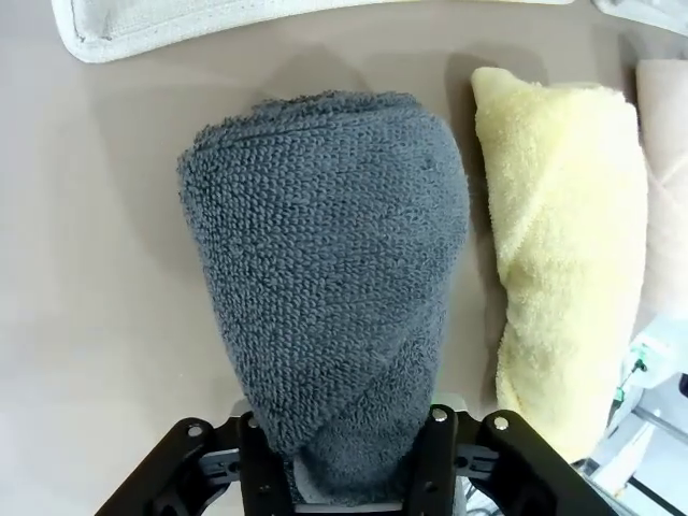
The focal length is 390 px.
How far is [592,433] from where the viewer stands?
0.613 ft

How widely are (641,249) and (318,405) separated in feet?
0.548

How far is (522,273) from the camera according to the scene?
16.8 centimetres

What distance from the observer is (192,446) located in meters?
0.091

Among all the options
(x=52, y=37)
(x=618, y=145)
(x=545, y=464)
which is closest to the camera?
(x=545, y=464)

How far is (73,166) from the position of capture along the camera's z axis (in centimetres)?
11.8

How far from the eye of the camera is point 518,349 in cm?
18.8

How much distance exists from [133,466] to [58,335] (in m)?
0.077

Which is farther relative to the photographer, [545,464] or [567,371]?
[567,371]

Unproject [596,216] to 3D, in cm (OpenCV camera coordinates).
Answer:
(10.6, -2.0, 13.9)

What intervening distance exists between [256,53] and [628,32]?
0.978 ft

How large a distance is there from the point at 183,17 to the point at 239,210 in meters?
0.088

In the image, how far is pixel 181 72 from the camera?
125mm

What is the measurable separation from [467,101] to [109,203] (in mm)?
166

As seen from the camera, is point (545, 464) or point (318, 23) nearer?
point (545, 464)

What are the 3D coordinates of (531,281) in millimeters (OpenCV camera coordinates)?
(86, 8, 165)

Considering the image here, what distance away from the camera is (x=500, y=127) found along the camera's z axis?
0.481 feet

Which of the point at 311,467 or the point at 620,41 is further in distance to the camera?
the point at 620,41

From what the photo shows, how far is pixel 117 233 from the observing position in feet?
0.430

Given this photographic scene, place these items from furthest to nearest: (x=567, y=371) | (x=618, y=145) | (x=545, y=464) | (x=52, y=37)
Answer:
(x=567, y=371) → (x=618, y=145) → (x=52, y=37) → (x=545, y=464)

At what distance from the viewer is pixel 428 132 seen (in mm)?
81

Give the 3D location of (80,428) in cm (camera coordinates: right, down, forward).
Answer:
(-12.3, 7.7, 14.2)

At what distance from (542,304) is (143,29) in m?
0.199
